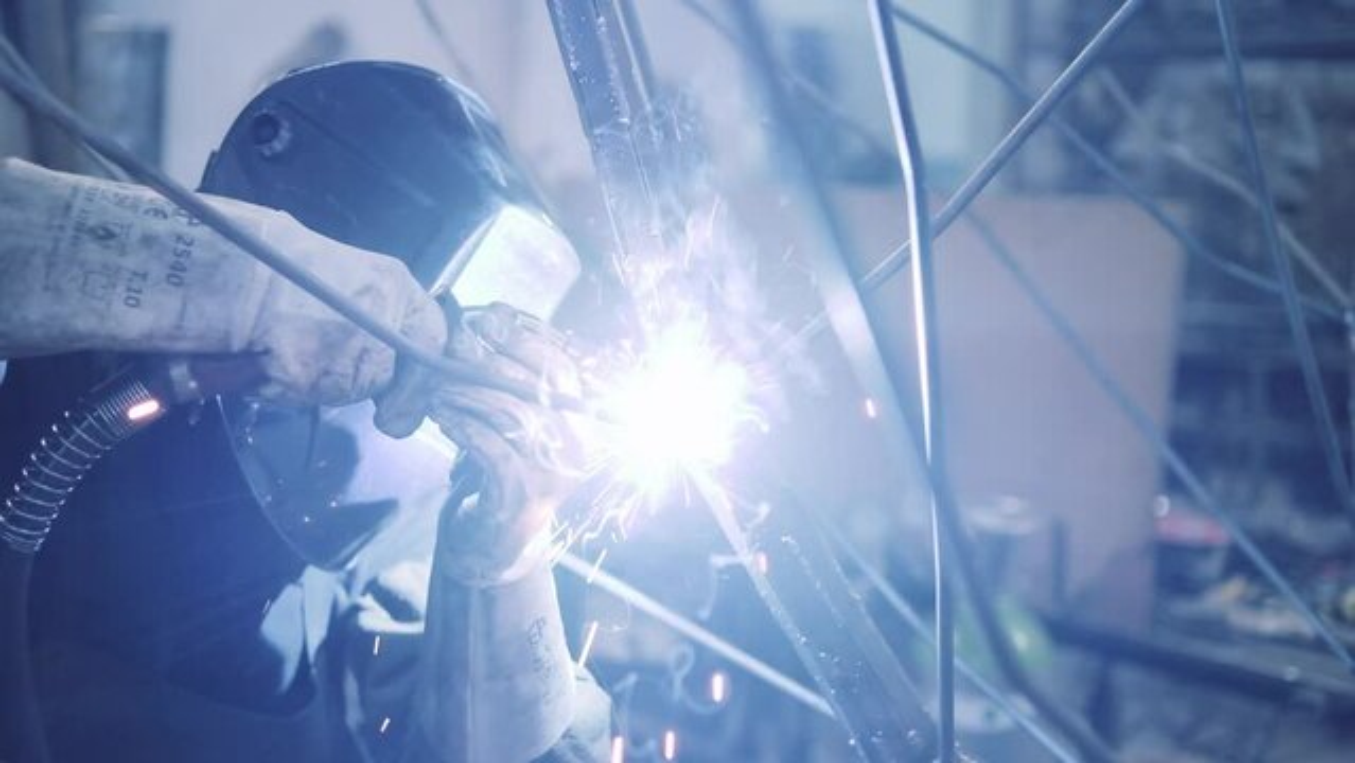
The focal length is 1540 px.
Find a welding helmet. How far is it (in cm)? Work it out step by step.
Position in the image: (406, 210)
Endpoints: (333, 566), (410, 66)
Apparent span = √((410 − 333)² + (566 − 66)²) = 506 px
True span ≈ 32.4 cm
Distance = focal length × true span / apparent span = 1540 × 32.4 / 506 = 98.6 cm
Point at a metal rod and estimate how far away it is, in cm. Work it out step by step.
Position in the image: (696, 632)
Endpoints: (562, 556), (834, 715)
Apparent span = √((834 − 562)² + (715 − 556)²) = 315 px
True span ≈ 20.5 cm
Distance = focal length × true span / apparent span = 1540 × 20.5 / 315 = 100.2 cm
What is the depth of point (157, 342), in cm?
76.9
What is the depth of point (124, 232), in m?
0.764
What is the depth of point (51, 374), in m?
0.891
